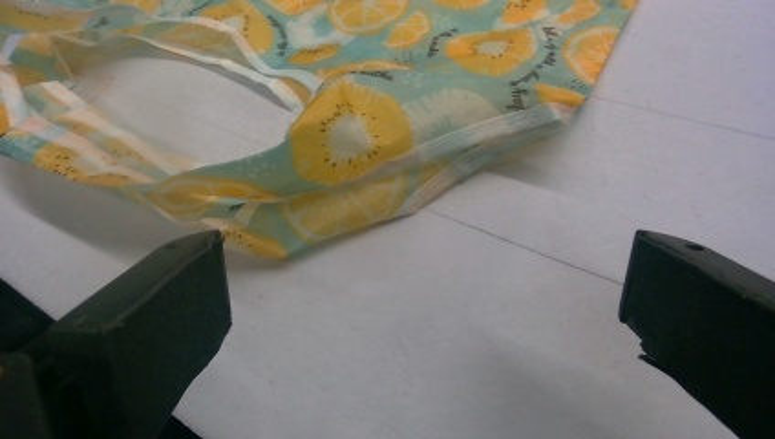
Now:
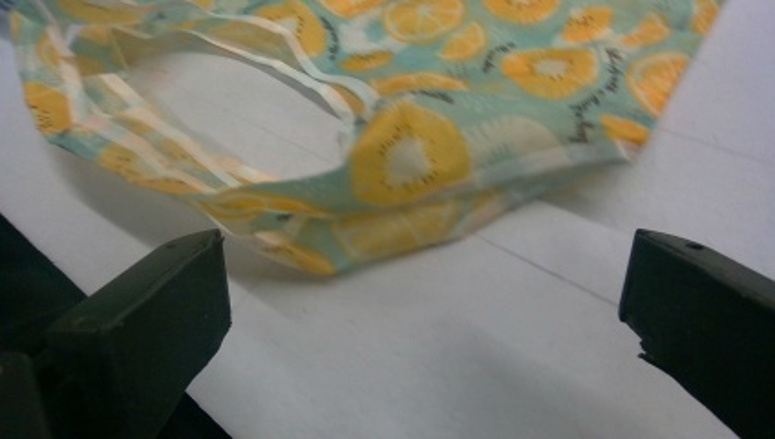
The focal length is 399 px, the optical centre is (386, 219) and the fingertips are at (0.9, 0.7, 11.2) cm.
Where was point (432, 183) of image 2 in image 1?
[376, 158]
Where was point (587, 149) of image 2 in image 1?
[524, 114]
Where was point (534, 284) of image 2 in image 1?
[486, 250]
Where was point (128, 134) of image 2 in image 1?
[68, 134]
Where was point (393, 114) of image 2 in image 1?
[333, 93]
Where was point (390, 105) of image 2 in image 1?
[329, 85]
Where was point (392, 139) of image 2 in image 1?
[332, 117]
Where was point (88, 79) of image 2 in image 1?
[29, 88]
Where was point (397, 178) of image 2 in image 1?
[341, 154]
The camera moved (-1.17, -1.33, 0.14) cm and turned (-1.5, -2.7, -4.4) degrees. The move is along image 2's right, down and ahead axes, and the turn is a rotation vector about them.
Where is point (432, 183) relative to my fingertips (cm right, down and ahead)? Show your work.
Match in image 1: (376, 158)
Lens distortion: small
With the camera's turn undone = (376, 158) rotated by (1.5, 2.7, 4.4) degrees = (400, 147)
Disparity in y = 147 - 183 = -36 px
Pixels from centre = 147 - 219 = -72 px
Depth = (focal length · move down - pixels from centre · move ahead) / disparity = (399 · (-1.33) - (-72) · 0.14) / (-36) = (-530.67 - (-10.08)) / (-36) = -520.59 / (-36) = 14.5 cm
Right of the camera = (x - centre x) · depth / focal length = (432 - 386) · 14.5 / 399 = 1.7 cm
Down from the camera = (y - centre y) · depth / focal length = (183 - 219) · 14.5 / 399 = -1.3 cm
Offset = (right, down, depth) - fingertips = (1.7, -1.3, 14.5) - (0.9, 0.7, 11.2) = (0.8, -2.0, 3.3) cm
Would closing now pinch that exact spot? no
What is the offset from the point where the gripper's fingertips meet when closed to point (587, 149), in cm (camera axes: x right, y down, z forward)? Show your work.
Match in image 1: (524, 114)
Lens distortion: small
With the camera's turn undone = (524, 114) rotated by (1.5, 2.7, 4.4) degrees = (555, 113)
Disparity in y = 113 - 149 = -36 px
Pixels from centre = 113 - 219 = -106 px
Depth = (focal length · move down - pixels from centre · move ahead) / disparity = (399 · (-1.33) - (-106) · 0.14) / (-36) = (-530.67 - (-14.84)) / (-36) = -515.83 / (-36) = 14.3 cm
Right of the camera = (x - centre x) · depth / focal length = (587 - 386) · 14.3 / 399 = 7.2 cm
Down from the camera = (y - centre y) · depth / focal length = (149 - 219) · 14.3 / 399 = -2.5 cm
Offset = (right, down, depth) - fingertips = (7.2, -2.5, 14.3) - (0.9, 0.7, 11.2) = (6.3, -3.2, 3.1) cm
Would closing now pinch that exact spot? no
